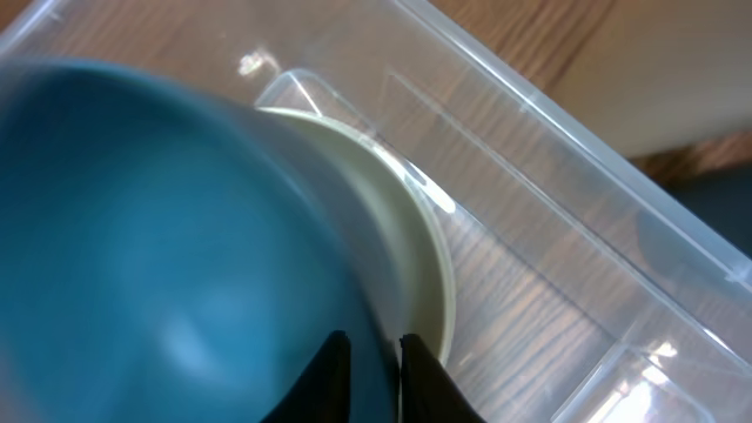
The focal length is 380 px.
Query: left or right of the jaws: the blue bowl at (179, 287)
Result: left
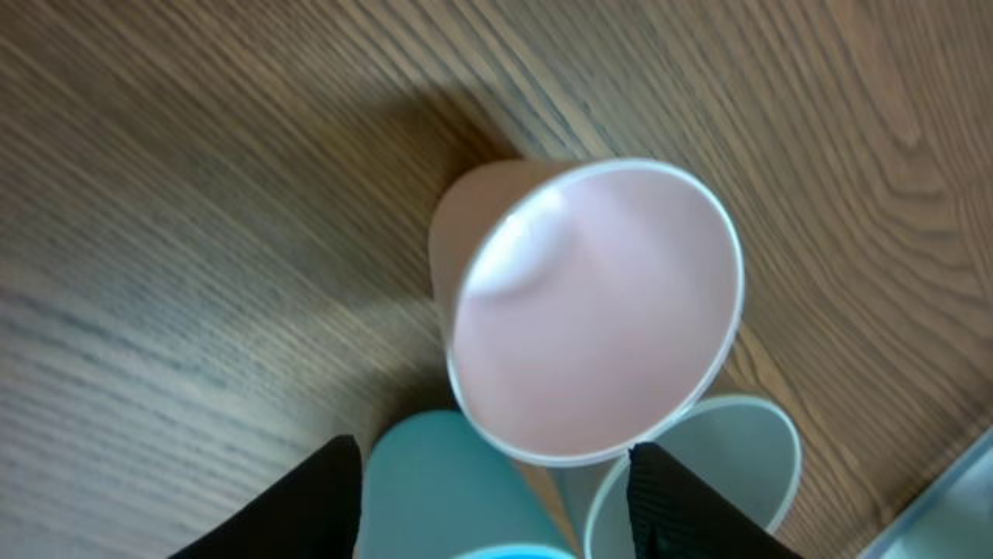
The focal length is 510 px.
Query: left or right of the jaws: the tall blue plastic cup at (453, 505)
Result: left
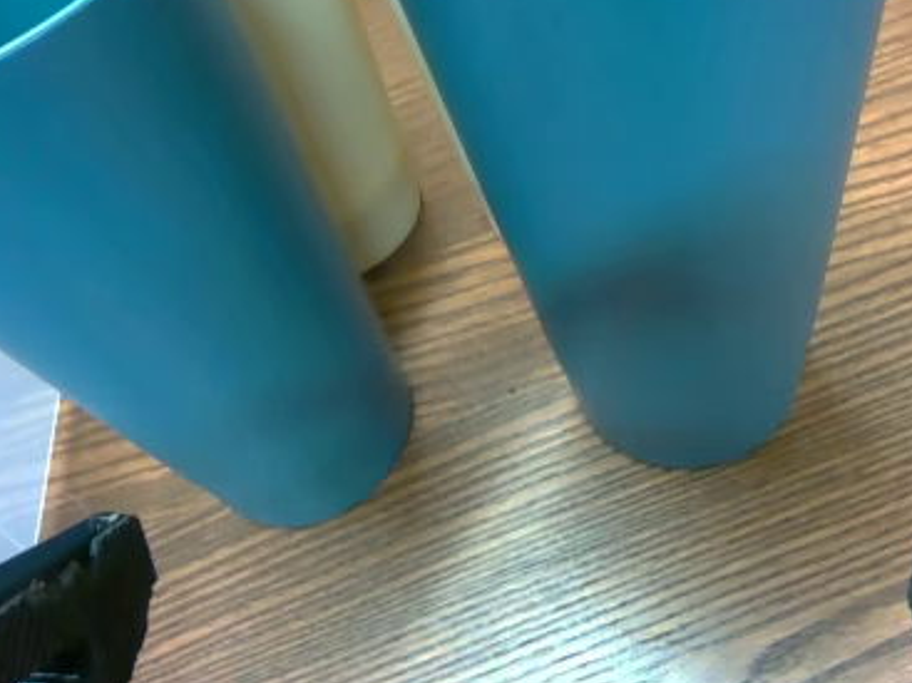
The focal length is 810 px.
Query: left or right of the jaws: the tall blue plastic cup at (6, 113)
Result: left
